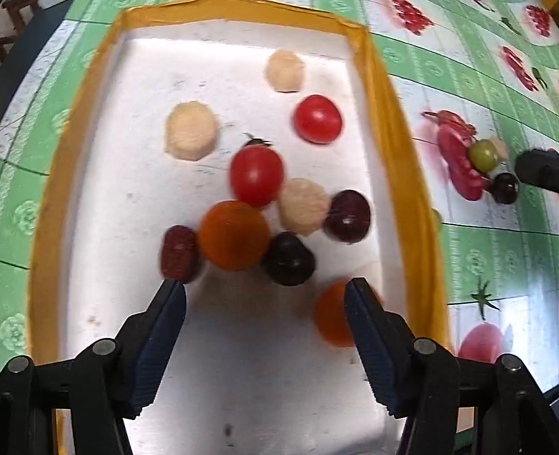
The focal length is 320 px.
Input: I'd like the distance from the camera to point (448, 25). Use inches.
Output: 12.0 inches
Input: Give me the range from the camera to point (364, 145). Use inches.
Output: 8.2 inches
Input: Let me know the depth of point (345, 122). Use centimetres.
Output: 21.3 centimetres
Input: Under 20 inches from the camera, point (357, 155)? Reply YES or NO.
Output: YES
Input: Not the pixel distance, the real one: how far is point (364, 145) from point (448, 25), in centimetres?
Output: 27.6 centimetres
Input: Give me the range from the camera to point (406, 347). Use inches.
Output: 3.1 inches
